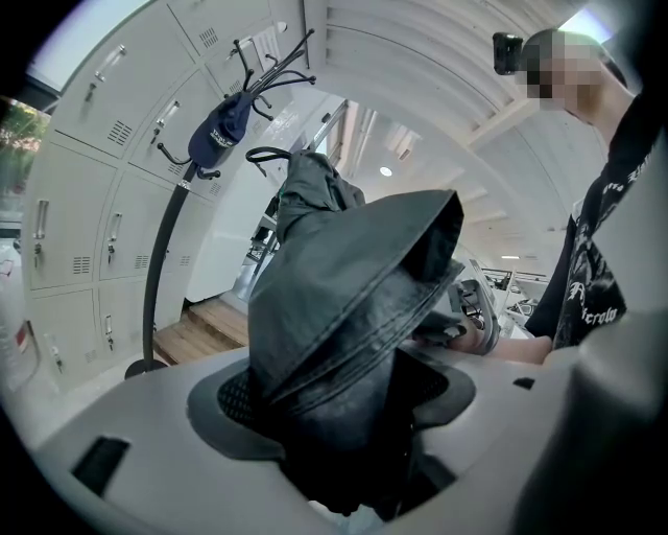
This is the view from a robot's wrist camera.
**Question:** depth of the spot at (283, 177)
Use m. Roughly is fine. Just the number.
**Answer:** 2.1

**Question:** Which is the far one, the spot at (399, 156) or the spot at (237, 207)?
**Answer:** spot at (399, 156)

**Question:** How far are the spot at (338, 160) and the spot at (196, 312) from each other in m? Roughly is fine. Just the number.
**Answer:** 6.4

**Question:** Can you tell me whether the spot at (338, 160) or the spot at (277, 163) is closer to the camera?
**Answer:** spot at (277, 163)

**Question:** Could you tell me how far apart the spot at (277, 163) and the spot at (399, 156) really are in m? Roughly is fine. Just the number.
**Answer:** 4.3

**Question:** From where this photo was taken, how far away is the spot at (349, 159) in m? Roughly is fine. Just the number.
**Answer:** 5.1

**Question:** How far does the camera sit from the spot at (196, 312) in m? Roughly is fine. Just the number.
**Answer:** 0.9

